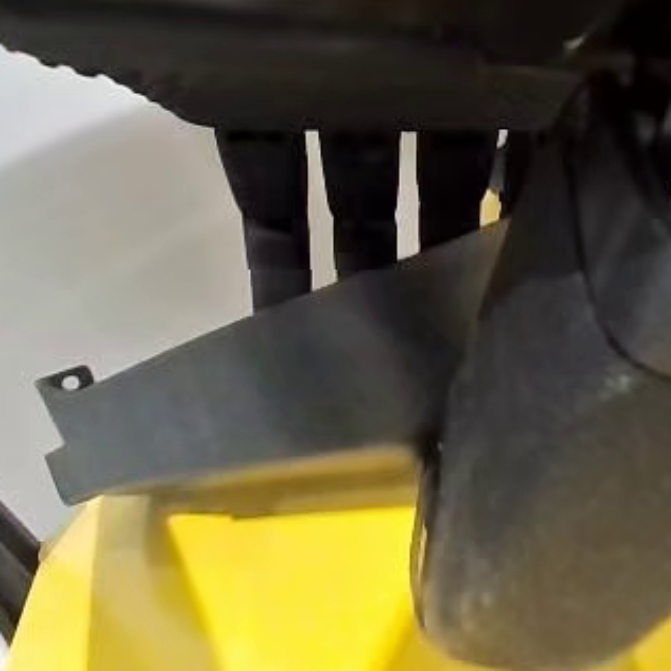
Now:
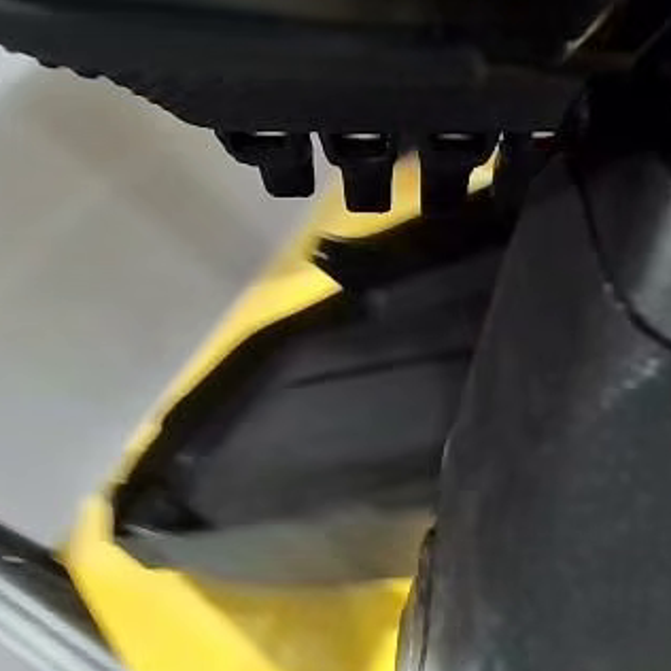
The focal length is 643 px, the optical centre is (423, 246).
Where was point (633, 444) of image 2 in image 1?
moved
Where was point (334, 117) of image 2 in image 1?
on the gripper
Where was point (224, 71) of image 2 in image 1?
on the gripper
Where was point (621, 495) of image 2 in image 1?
moved
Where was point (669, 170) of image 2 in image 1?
on the gripper
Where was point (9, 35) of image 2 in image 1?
on the gripper
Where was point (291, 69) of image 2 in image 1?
on the gripper
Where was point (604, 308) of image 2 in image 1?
on the gripper
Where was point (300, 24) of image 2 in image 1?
on the gripper
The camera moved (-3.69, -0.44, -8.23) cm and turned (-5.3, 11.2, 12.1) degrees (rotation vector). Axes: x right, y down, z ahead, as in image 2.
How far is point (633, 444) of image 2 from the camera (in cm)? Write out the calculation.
Same point in image 1: it moved, so can't triangulate
Depth by eye ≈ 7.9 cm
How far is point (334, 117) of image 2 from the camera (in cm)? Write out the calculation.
Same point in image 1: it moves with the camera, so can't triangulate
Depth by eye ≈ 8.3 cm
